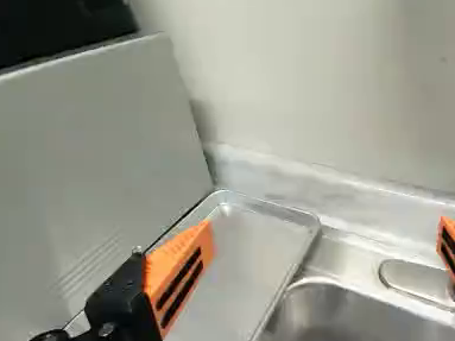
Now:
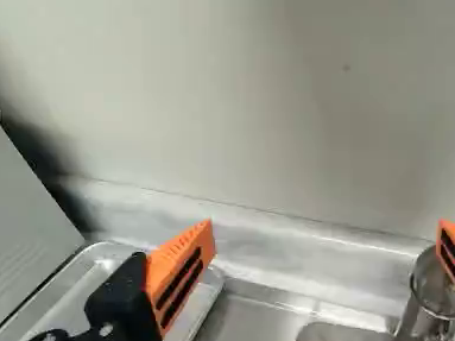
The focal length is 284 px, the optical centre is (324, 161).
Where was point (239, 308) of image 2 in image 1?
[332, 244]
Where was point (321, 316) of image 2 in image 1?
[396, 256]
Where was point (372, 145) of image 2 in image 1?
[453, 121]
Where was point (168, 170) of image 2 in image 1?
[286, 137]
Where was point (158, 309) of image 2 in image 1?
on the gripper
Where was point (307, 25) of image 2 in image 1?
[418, 33]
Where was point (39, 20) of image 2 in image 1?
[223, 24]
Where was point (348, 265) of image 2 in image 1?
[420, 219]
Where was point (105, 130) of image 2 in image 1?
[246, 104]
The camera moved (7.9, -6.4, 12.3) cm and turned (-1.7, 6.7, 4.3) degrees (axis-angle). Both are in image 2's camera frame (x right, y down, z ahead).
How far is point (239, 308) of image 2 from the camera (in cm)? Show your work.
Match in image 1: (332, 244)
Lens distortion: small
Without the rotation = (332, 244) rotated by (1.7, -6.7, -4.3) degrees = (305, 236)
Parallax in y = 236 − 308 = -72 px
Pixels from centre = 236 − 161 = 75 px
Depth = (focal length × move down − pixels from centre × move ahead) ÷ parallax = (284 × (-6.4) − 75 × 12.3) ÷ (-72) = (-1817.6 − 922.5) ÷ (-72) = -2740.1 ÷ (-72) = 38.1 cm
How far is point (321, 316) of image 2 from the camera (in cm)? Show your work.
Match in image 1: (396, 256)
Lens distortion: small
Without the rotation = (396, 256) rotated by (1.7, -6.7, -4.3) degrees = (367, 240)
Parallax in y = 240 − 316 = -76 px
Pixels from centre = 240 − 161 = 79 px
Depth = (focal length × move down − pixels from centre × move ahead) ÷ parallax = (284 × (-6.4) − 79 × 12.3) ÷ (-76) = (-1817.6 − 971.7) ÷ (-76) = -2789.3 ÷ (-76) = 36.7 cm
